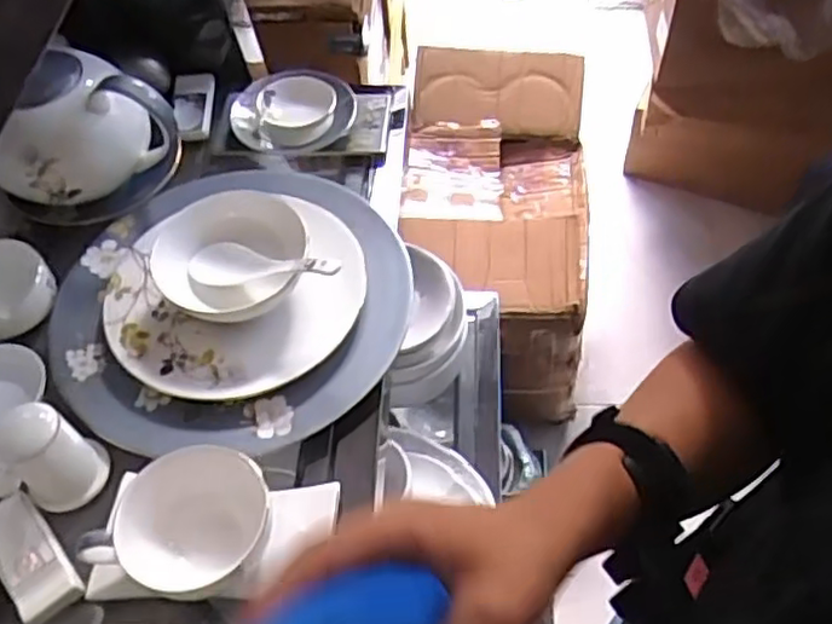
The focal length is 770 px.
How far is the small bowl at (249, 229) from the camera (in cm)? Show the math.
Opposite edges: (149, 255), (306, 255)
Real size ≈ 11.5 cm
Apparent size = 306 - 149 = 157 px
Distance from the camera = focal length * real size / apparent size = 770 * 11.5 / 157 = 56.4 cm
